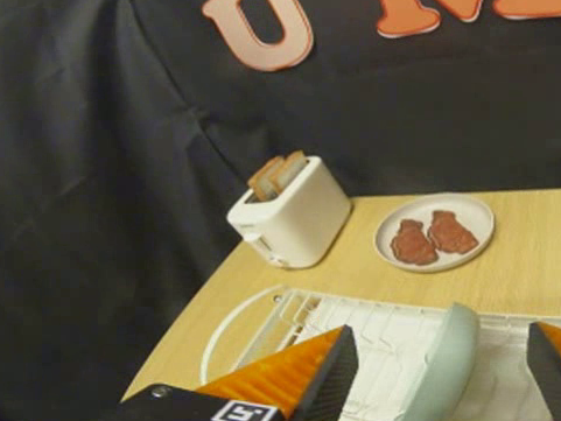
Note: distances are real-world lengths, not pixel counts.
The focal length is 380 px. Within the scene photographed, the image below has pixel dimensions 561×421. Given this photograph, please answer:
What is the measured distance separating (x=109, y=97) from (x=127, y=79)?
0.07 m

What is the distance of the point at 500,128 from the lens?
21.24 inches

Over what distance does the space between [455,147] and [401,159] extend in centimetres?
12.0

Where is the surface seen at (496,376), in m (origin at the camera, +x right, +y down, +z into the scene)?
(0.219, 0.218, 0.336)

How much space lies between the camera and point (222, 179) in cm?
110.0

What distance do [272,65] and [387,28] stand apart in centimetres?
28.5

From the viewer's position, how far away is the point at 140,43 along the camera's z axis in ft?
3.00

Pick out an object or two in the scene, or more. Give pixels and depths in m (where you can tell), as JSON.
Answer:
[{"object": "dish rack", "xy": [509, 419], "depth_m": 0.288}, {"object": "plate", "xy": [436, 377]}, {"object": "round dish", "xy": [435, 232], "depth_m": 0.562}]

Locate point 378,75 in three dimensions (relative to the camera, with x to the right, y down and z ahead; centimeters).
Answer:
(16.0, -27.7, 62.6)

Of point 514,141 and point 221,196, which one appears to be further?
point 221,196

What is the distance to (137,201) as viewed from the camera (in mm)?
1044

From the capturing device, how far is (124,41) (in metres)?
0.90

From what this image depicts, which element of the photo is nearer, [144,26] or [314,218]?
[314,218]

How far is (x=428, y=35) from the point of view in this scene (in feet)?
1.70

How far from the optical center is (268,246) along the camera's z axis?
26.20 inches

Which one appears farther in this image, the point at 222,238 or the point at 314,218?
the point at 222,238

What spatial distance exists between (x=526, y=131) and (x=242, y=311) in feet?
2.03

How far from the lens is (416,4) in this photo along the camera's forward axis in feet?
1.61
